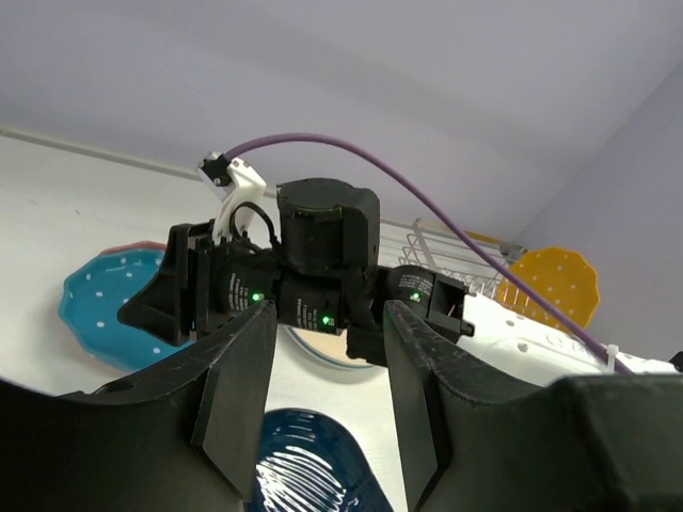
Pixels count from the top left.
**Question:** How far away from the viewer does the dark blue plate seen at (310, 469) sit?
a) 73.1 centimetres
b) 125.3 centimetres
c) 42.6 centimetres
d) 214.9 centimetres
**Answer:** c

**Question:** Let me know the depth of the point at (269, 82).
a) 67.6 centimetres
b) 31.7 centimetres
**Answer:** a

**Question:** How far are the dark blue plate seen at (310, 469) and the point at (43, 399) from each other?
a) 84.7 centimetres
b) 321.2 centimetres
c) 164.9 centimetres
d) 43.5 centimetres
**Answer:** d

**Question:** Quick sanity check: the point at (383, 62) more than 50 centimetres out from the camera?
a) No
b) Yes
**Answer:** b

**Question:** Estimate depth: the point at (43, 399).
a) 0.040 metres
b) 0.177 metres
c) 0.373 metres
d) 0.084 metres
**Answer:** a

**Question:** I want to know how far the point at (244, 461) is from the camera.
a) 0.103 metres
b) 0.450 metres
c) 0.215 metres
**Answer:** a

